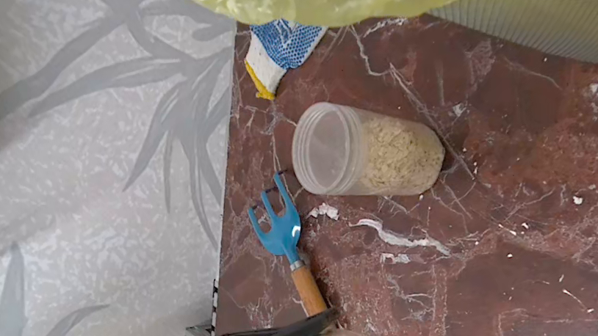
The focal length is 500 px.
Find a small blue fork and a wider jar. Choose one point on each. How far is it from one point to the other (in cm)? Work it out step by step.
Small blue fork: pixel (283, 236), depth ~ 57.9 cm
Wider jar: pixel (356, 151), depth ~ 35.8 cm
Offset in the image plane ~ 9.3 cm
Depth offset = 57.9 - 35.8 = 22.1 cm
Total distance = sqrt(offset in the image plane**2 + depth offset**2) = sqrt(9.3**2 + 22.1**2) = 24.0 cm
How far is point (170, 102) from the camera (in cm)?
72.0
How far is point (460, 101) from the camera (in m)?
0.423
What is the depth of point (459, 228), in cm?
42.8
